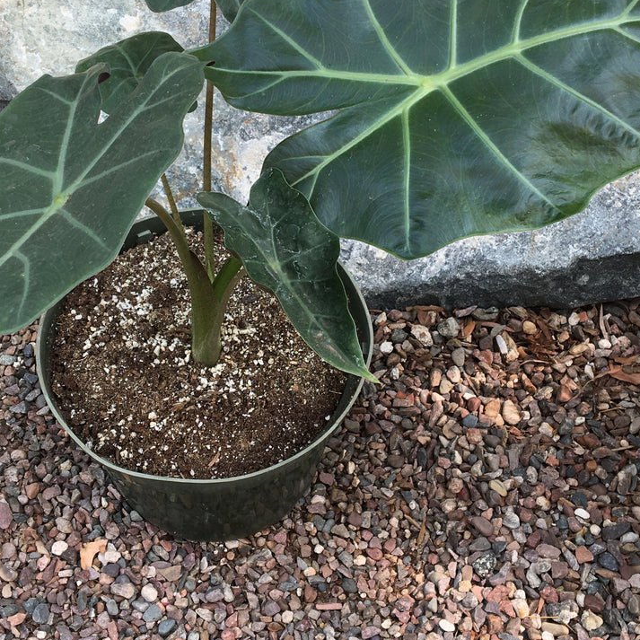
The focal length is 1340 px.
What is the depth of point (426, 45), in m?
0.803
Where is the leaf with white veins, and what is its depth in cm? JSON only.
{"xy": [35, 206], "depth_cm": 82.1}
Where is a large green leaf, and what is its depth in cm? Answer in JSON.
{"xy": [485, 67], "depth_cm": 78.8}
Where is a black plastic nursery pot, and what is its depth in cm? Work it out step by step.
Pixel: (214, 493)
Endpoints: (35, 348), (303, 495)
Size in pixels = sqrt((303 - 35)^2 + (495 - 348)^2) = 306 px
Real size: about 25.1 cm
Depth = focal length * real size / size in pixels = 1340 * 25.1 / 306 = 109.9 cm
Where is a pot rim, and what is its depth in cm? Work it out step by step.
Pixel: (179, 477)
Endpoints: (43, 390), (359, 393)
Size in pixels = sqrt((359 - 43)^2 + (393 - 390)^2) = 316 px
Real size: about 25.3 cm
Depth = focal length * real size / size in pixels = 1340 * 25.3 / 316 = 107.3 cm
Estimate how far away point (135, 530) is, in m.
1.178
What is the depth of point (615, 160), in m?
0.752
